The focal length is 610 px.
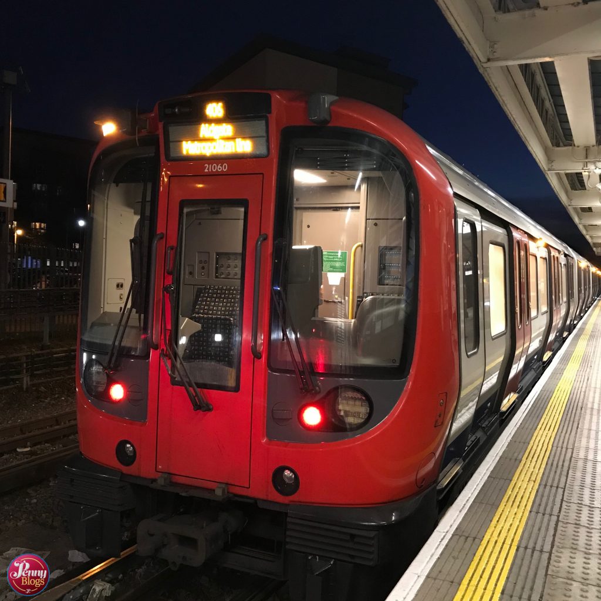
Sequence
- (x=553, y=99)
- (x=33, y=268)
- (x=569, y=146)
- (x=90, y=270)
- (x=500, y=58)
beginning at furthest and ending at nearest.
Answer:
(x=33, y=268)
(x=569, y=146)
(x=553, y=99)
(x=500, y=58)
(x=90, y=270)

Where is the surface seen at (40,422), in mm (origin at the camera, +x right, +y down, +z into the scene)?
(-3194, 1498, 7527)

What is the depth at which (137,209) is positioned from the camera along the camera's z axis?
4.18 m

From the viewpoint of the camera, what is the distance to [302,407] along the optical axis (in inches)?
130

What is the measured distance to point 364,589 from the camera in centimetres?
319

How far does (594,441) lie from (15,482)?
5.37m

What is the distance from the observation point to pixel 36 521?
495cm

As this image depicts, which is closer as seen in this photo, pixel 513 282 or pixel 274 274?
pixel 274 274

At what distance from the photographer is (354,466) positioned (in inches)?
127

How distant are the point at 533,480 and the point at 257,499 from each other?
231cm

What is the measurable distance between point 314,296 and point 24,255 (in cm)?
1203

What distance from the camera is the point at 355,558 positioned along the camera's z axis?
312cm

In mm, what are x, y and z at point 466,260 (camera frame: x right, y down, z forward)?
(1171, -279, 4309)

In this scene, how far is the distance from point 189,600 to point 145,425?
1.19 meters

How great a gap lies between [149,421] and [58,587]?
3.89 ft

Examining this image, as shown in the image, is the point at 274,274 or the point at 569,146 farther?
the point at 569,146

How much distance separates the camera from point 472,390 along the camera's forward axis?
4.42 m

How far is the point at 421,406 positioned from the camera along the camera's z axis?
3307 millimetres

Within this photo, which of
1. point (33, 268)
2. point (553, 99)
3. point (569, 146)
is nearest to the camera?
point (553, 99)

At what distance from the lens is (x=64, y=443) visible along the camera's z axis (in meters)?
7.00

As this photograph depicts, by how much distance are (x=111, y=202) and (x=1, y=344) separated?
10.8 metres

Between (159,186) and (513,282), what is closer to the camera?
(159,186)

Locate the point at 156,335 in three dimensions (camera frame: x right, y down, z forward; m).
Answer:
(-0.85, 0.21, 3.60)
